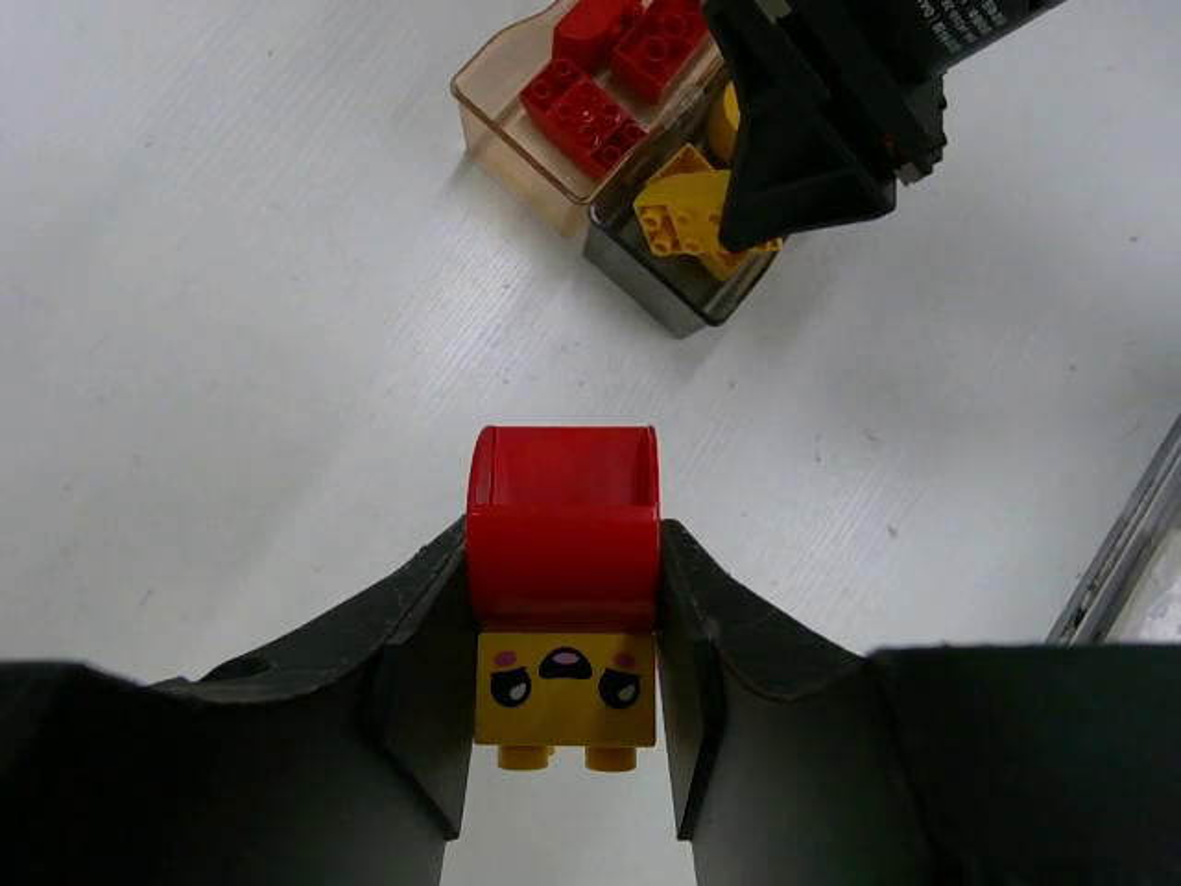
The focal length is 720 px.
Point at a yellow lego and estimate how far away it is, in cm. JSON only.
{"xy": [550, 691], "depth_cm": 12.3}
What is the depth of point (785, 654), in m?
0.078
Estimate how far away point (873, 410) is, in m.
0.404
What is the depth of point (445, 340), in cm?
37.2
